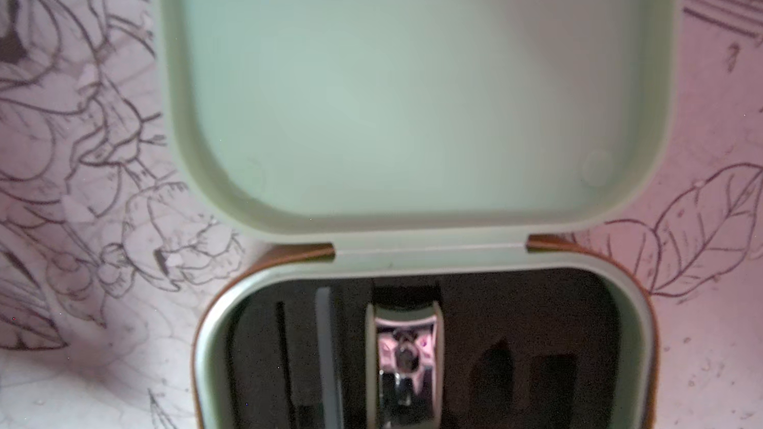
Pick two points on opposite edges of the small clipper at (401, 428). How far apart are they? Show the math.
Physical size ≈ 1.6 cm
Edge pixels: (368, 428), (438, 428)
Apparent size = 438 - 368 = 70 px
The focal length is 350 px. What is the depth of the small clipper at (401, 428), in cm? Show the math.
Distance from the camera = focal length * physical size / apparent size = 350 * 1.6 / 70 = 8.0 cm
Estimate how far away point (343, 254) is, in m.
0.08
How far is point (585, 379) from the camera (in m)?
0.09
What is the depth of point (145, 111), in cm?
8.3
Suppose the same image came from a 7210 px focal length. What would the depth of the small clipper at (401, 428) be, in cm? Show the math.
Distance from the camera = focal length * physical size / apparent size = 7210 * 1.6 / 70 = 164.8 cm
